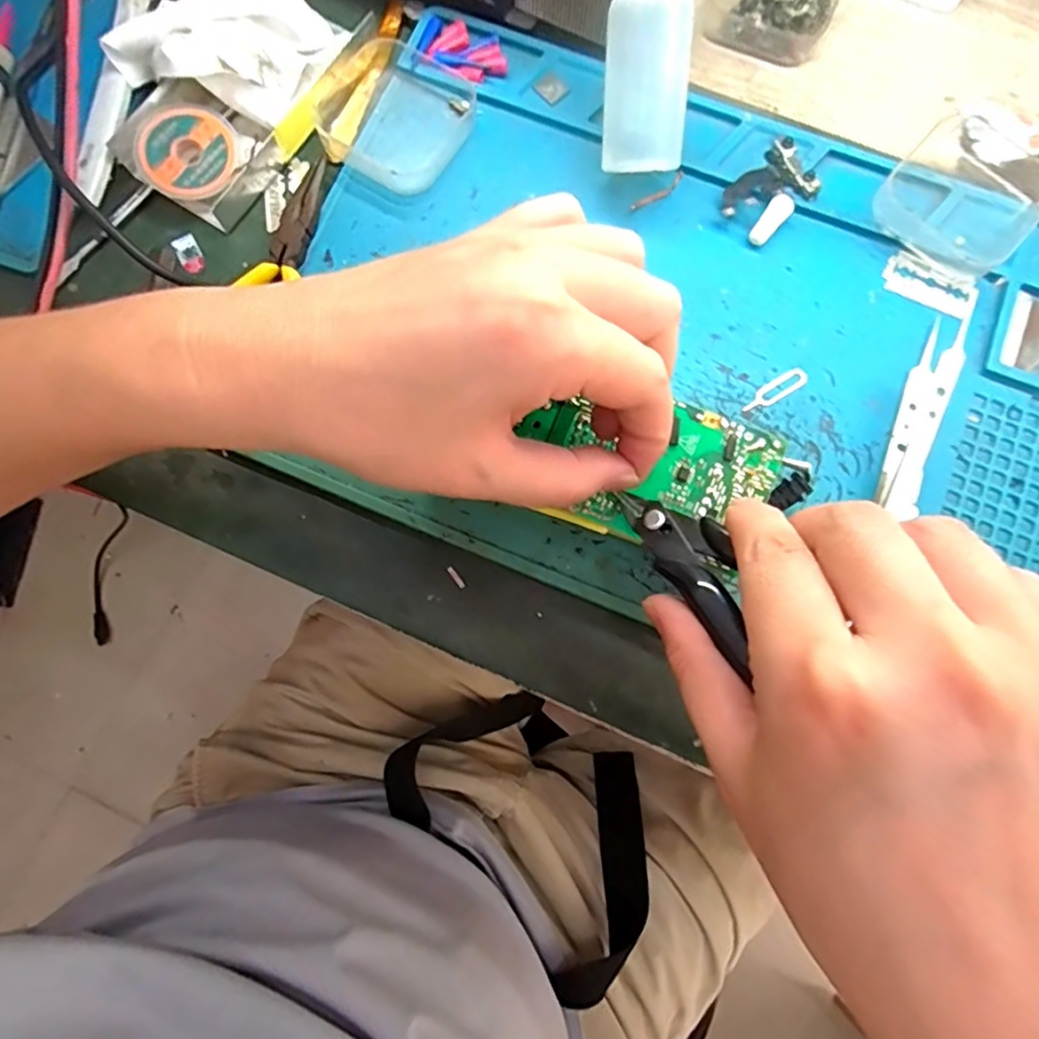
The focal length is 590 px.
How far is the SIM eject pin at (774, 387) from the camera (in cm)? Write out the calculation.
Opposite edges: (741, 411), (806, 372)
Physical size ~ 3.3 cm
Apparent size = sqrt((806 - 741)**2 + (411 - 372)**2) = 76 px
Distance = focal length * physical size / apparent size = 590 * 3.3 / 76 = 25.6 cm
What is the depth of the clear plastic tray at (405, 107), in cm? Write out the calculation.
Opposite edges: (325, 74), (458, 151)
Physical size ~ 7.4 cm
Apparent size = sqrt((458 - 325)**2 + (151 - 74)**2) = 154 px
Distance = focal length * physical size / apparent size = 590 * 7.4 / 154 = 28.4 cm
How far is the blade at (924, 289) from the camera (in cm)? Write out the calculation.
Opposite edges: (885, 266), (975, 304)
Physical size ~ 4.5 cm
Apparent size = sqrt((975 - 885)**2 + (304 - 266)**2) = 98 px
Distance = focal length * physical size / apparent size = 590 * 4.5 / 98 = 27.1 cm
